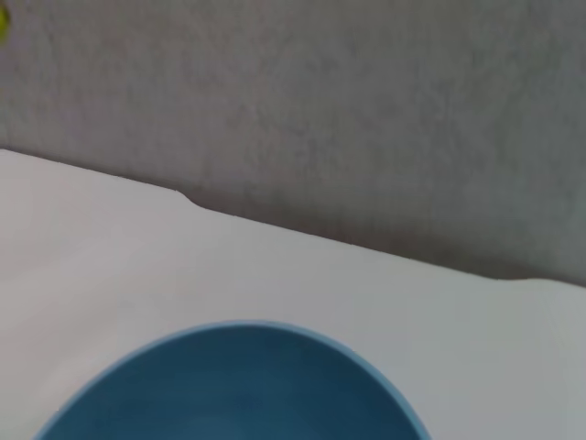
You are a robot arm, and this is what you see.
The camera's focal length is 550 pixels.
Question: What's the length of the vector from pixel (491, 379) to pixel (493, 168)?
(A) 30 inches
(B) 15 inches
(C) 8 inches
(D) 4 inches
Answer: C

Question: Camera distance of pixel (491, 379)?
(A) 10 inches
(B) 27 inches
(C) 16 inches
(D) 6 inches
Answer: C

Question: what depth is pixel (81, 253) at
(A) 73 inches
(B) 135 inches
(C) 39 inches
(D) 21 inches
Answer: D

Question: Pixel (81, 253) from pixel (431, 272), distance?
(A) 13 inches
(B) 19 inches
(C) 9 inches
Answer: A

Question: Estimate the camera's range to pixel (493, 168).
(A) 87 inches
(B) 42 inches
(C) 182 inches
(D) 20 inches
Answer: D

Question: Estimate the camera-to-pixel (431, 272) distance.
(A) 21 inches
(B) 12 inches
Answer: A

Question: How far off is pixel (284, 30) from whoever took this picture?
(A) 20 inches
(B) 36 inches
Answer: A

